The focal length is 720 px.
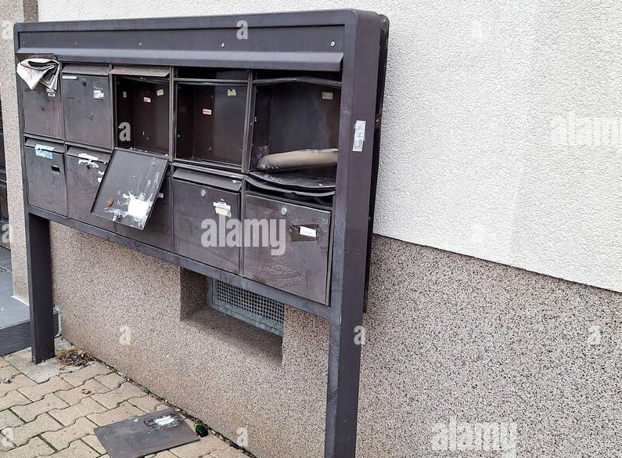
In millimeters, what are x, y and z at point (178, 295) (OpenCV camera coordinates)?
(-814, 408, 4376)

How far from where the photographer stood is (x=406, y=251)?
320 centimetres

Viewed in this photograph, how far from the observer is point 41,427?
4242 millimetres

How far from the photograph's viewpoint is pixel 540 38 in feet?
8.73

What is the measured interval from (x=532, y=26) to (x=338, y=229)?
1.01 m

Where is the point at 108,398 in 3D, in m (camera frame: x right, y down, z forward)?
(-1.34, 1.13, 4.65)

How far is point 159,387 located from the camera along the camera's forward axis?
4.69 metres

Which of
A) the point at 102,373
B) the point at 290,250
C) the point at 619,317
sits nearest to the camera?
the point at 619,317

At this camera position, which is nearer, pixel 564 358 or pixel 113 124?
pixel 564 358

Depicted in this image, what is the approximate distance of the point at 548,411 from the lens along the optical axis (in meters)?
2.80

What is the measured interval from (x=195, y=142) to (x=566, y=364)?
215 cm

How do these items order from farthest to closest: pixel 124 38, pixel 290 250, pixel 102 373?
pixel 102 373 → pixel 124 38 → pixel 290 250

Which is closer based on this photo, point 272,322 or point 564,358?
point 564,358

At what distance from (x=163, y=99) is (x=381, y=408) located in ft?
6.71

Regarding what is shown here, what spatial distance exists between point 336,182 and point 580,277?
0.98 metres

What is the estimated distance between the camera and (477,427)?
302 centimetres

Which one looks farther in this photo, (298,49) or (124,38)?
(124,38)

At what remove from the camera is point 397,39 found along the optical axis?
3.10m

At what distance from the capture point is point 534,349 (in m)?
2.82

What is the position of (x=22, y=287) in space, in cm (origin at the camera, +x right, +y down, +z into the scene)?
(-232, 47, 561)

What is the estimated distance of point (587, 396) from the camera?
2.69 m

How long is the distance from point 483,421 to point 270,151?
1.54 metres

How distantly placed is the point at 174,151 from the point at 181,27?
615 mm
